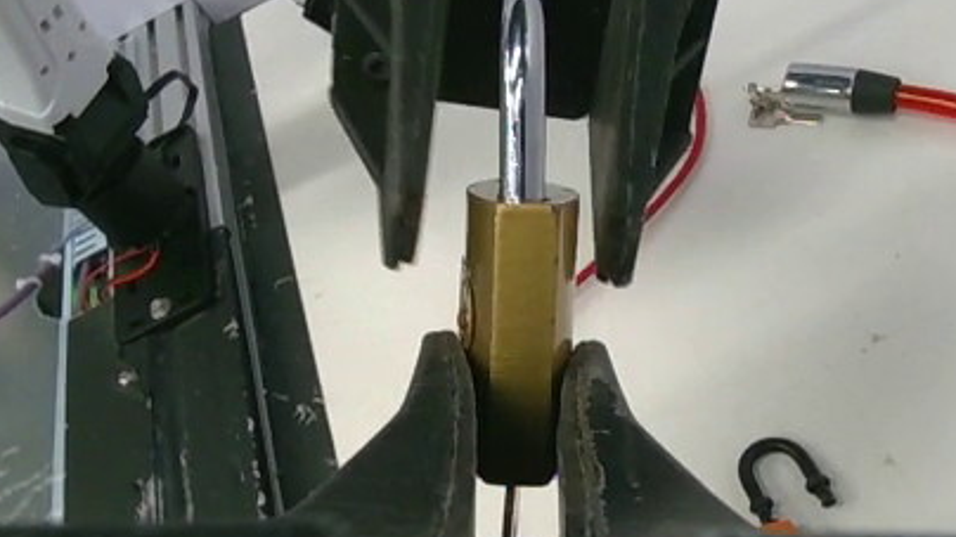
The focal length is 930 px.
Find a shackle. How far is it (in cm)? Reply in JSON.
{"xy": [517, 91], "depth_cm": 13.4}
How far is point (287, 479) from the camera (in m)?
0.49
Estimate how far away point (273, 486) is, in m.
0.49
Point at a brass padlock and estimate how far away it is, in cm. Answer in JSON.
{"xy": [524, 292], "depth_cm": 12.7}
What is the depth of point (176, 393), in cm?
54.7
